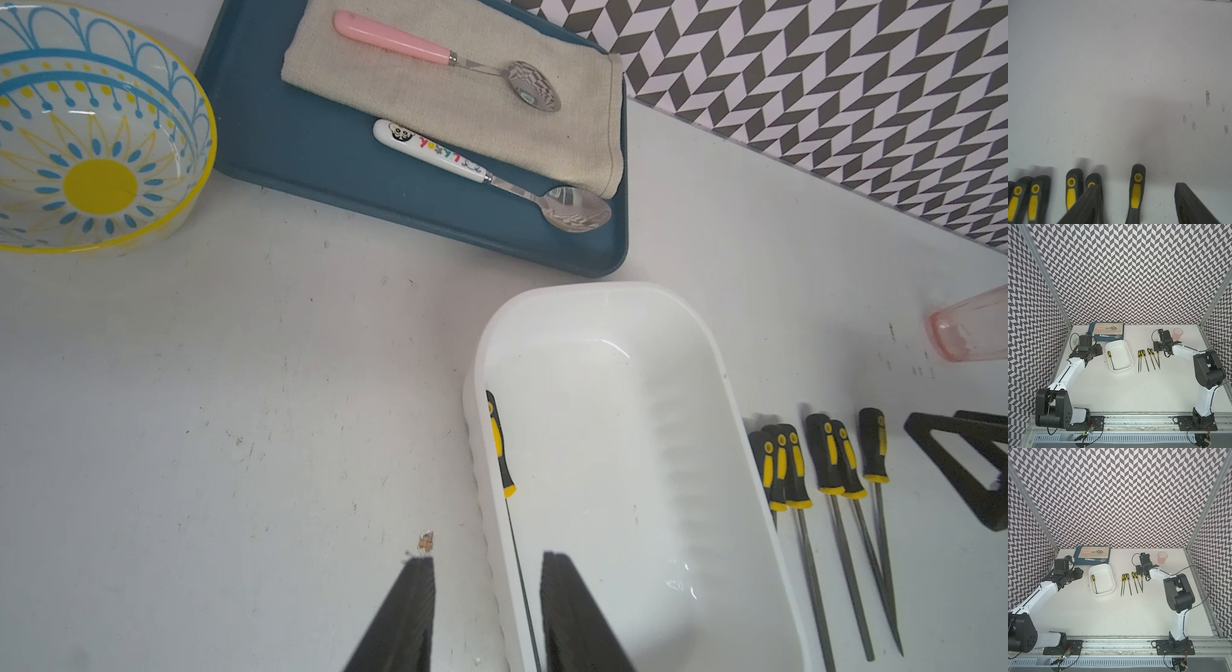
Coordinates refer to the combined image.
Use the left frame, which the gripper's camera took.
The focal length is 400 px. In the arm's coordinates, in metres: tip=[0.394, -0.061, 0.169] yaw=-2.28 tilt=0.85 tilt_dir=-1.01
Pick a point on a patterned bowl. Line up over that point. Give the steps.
Patterned bowl: at (31, 124)
Where the gripper would land: (372, 511)
Offset right in the image: about -0.202 m
Offset up in the image: about 0.194 m
Image right, in the arm's axes = (cos(yaw), sin(yaw)) = (cos(-2.28), sin(-2.28)) = (-0.651, -0.759)
Image up, in the arm's axes = (-sin(yaw), cos(yaw)) = (0.759, -0.651)
Move = offset right * image right + offset up * image up = -0.202 * (-0.651, -0.759) + 0.194 * (0.759, -0.651) = (0.279, 0.027) m
New position = tip + move = (0.394, -0.061) + (0.279, 0.027) = (0.673, -0.034) m
Distance to move = sqrt(0.279^2 + 0.027^2) = 0.280 m
Lined up to begin with (within 0.02 m)? 0.280 >= 0.02, so no
